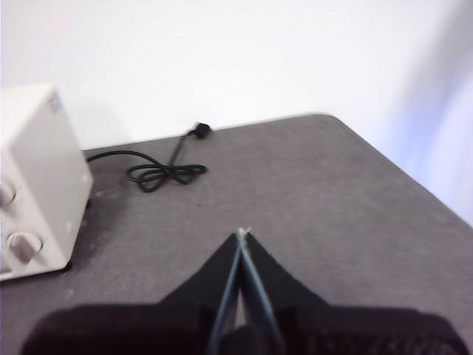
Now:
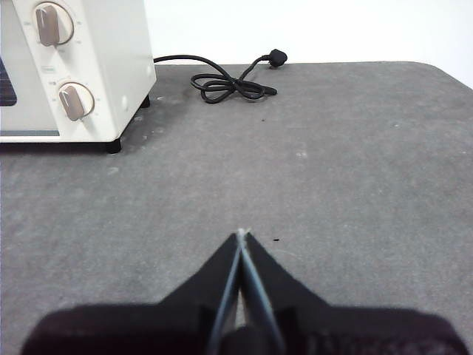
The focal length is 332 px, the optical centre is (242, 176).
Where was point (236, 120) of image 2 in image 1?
[174, 209]
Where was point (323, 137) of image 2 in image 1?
[251, 217]
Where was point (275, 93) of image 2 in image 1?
[205, 170]
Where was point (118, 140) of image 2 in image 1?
[69, 263]
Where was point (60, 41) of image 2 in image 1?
[4, 204]
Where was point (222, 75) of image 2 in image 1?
[154, 164]
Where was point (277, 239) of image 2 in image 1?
hidden
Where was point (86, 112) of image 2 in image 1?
[36, 252]
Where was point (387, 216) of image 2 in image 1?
hidden
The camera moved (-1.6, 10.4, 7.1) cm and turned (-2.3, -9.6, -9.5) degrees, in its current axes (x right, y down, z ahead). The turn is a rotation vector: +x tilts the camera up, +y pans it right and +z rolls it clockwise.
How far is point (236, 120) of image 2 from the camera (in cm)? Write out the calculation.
In image 1: (174, 209)
Lens distortion: small
Without the rotation = (174, 209) rotated by (2.3, 9.6, 9.5) degrees = (227, 188)
Shift in y = 188 - 120 = 68 px
Pixels from centre = 188 - 176 = 12 px
Depth = (focal length * move down - pixels from centre * move ahead) / shift = (332 * 10.4 - 12 * 7.1) / 68 = (3452.8 - 85.2) / 68 = 3367.6 / 68 = 49.5 cm
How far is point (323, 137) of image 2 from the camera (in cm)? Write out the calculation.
In image 1: (251, 217)
Lens distortion: small
Without the rotation = (251, 217) rotated by (2.3, 9.6, 9.5) degrees = (301, 210)
Shift in y = 210 - 137 = 73 px
Pixels from centre = 210 - 176 = 34 px
Depth = (focal length * move down - pixels from centre * move ahead) / shift = (332 * 10.4 - 34 * 7.1) / 73 = (3452.8 - 241.4) / 73 = 3211.4 / 73 = 44.0 cm
